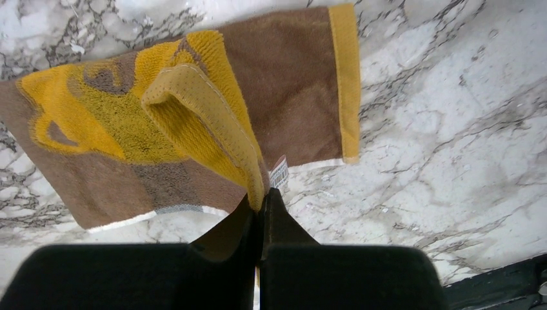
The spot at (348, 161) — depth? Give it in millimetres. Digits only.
232
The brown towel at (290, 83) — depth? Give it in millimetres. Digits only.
202
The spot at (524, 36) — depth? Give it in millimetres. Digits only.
202
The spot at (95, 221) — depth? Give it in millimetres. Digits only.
267
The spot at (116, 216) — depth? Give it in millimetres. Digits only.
266
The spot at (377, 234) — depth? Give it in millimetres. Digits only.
293
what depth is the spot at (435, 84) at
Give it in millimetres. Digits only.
217
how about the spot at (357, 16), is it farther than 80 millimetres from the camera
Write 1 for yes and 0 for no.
1
